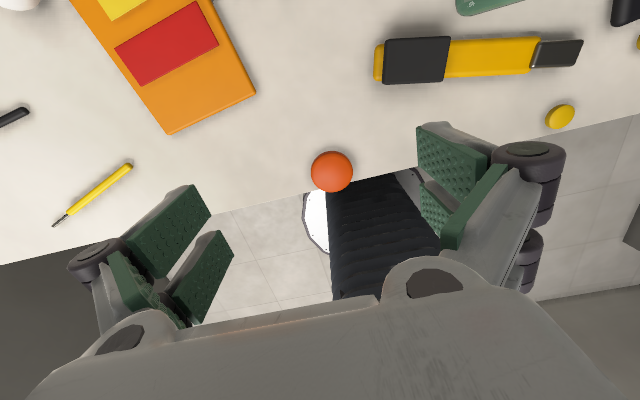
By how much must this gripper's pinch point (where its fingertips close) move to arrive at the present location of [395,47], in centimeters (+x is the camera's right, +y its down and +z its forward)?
(9.8, -19.0, 16.9)

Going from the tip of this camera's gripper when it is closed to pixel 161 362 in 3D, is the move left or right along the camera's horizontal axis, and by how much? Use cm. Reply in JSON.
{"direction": "left", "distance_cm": 2.0}

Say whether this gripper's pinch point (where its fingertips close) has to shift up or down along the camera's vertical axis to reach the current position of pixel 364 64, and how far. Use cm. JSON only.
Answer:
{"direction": "up", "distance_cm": 19.0}

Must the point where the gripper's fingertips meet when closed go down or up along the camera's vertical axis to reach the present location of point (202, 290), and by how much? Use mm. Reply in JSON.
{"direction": "down", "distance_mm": 43}

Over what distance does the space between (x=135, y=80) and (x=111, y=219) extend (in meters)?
0.277

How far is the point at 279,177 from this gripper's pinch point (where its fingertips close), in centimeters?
30.0

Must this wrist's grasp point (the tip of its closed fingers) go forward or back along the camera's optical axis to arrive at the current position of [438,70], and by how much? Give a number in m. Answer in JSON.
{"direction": "forward", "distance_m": 0.182}

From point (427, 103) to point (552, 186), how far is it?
347 mm

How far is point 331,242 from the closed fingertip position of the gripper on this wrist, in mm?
616

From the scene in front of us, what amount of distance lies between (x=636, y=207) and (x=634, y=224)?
0.115 metres

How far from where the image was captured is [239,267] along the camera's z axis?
160.3 cm

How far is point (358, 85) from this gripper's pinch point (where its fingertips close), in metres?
0.283

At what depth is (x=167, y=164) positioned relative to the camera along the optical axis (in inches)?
15.92

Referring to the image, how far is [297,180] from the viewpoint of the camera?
0.422 meters

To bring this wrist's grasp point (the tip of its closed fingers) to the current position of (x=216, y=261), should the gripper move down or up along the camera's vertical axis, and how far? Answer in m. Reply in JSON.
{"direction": "down", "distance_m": 0.033}

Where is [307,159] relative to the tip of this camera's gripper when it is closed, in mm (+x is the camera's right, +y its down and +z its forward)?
(-17, -68, 274)

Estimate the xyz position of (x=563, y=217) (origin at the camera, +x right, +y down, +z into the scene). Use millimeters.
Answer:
(1465, 105, 1438)

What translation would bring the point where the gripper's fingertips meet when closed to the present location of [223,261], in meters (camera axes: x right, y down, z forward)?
(-0.050, 0.034, 0.004)

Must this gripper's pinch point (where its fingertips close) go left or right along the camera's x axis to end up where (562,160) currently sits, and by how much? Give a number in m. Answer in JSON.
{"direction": "right", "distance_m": 0.065}

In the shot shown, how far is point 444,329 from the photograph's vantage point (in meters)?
0.030
